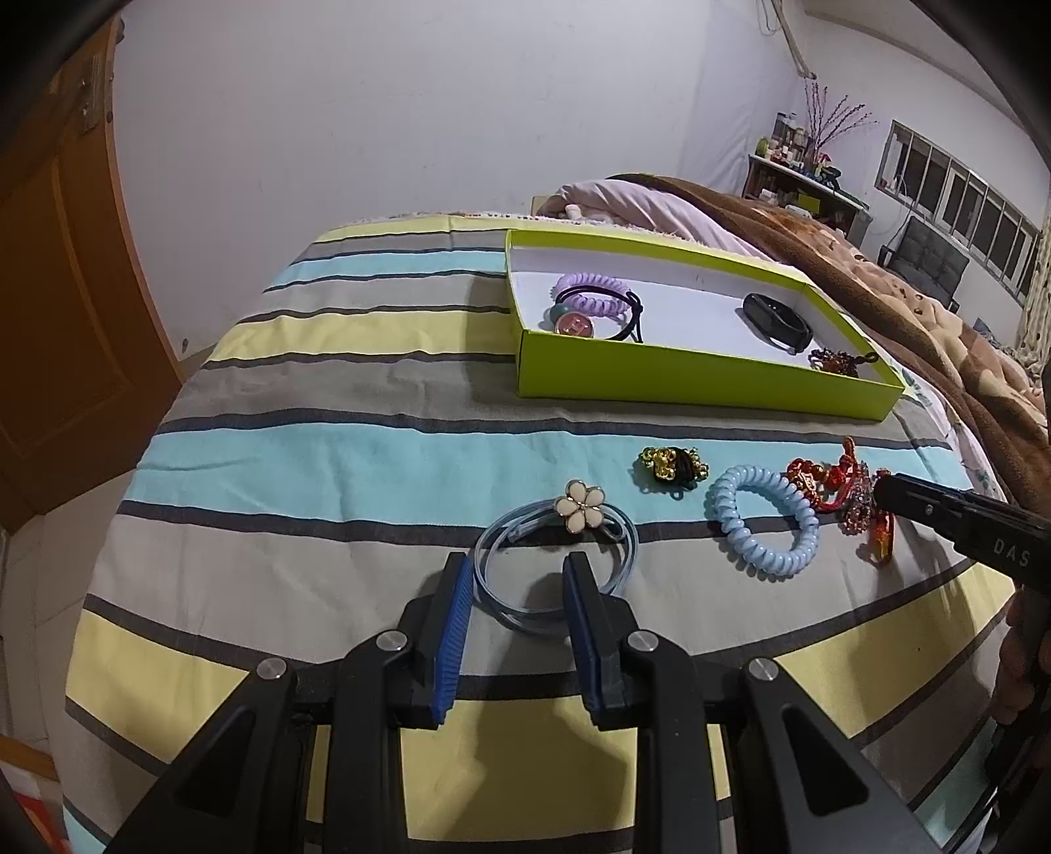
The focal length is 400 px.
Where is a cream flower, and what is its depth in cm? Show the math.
Position in the image: (582, 502)
Endpoints: (566, 528), (596, 487)
Apparent span = sqrt((596 - 566)**2 + (528 - 487)**2) = 51 px
True span ~ 1.7 cm
Depth = focal length * true span / apparent span = 400 * 1.7 / 51 = 13.3 cm
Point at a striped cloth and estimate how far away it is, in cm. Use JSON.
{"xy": [352, 434], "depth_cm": 16.0}
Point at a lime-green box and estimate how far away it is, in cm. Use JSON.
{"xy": [702, 280], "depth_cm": 28.6}
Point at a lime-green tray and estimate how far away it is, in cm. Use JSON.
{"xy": [556, 366], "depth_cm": 16.8}
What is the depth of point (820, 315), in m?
0.27
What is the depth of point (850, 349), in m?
0.24
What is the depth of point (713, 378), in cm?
17.6
